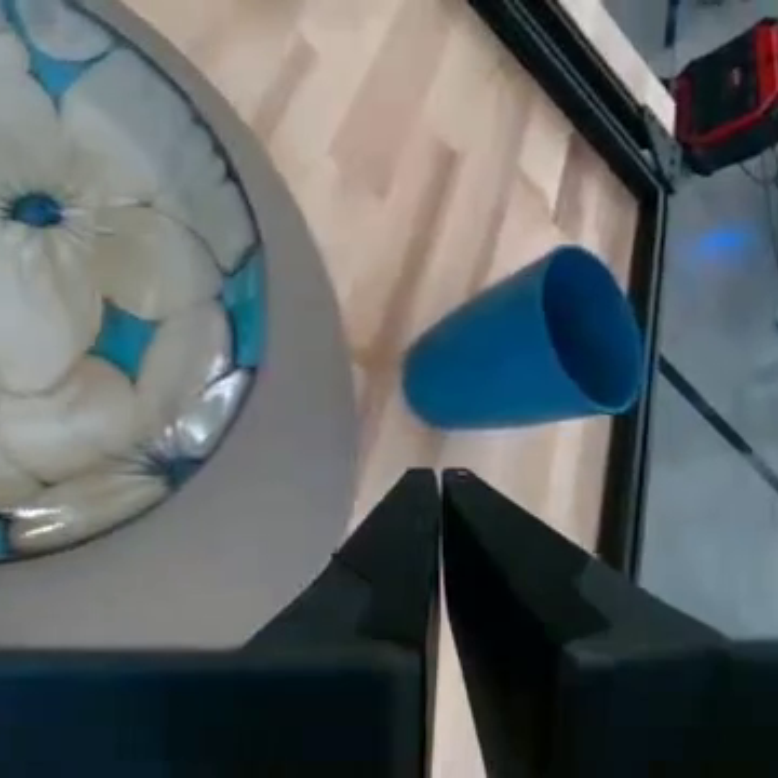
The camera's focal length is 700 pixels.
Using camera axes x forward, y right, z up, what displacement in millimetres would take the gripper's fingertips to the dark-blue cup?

(200, 60, 31)

